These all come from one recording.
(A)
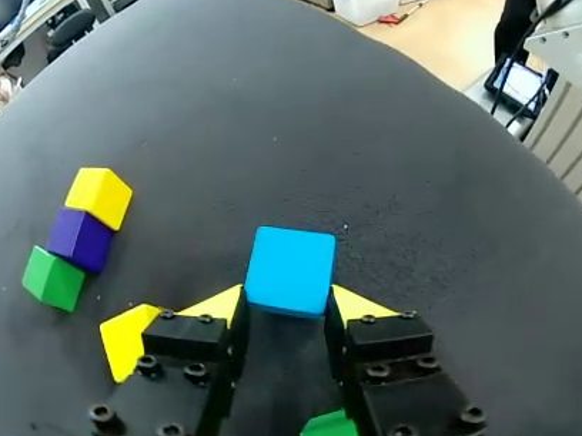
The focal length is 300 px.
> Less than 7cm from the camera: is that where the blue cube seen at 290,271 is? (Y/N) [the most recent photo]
N
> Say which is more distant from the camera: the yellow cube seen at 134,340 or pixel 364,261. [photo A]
pixel 364,261
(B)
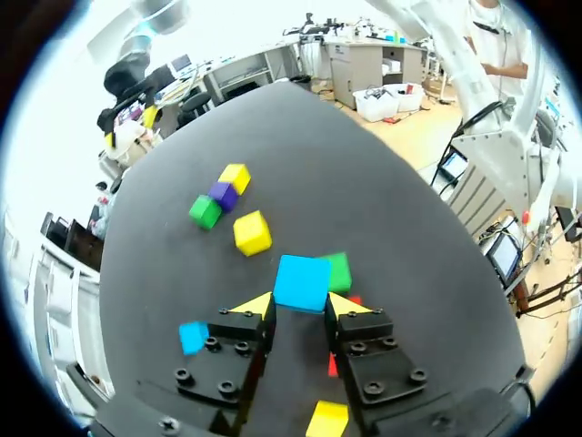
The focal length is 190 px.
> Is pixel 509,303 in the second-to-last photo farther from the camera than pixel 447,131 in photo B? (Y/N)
N
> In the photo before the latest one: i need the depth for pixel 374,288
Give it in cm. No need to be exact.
14cm
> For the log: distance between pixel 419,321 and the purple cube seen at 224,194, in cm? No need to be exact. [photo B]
28cm
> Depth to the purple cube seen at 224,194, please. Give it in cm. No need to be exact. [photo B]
24cm
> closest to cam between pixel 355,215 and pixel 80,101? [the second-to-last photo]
pixel 355,215
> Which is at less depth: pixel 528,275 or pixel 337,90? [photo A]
pixel 528,275
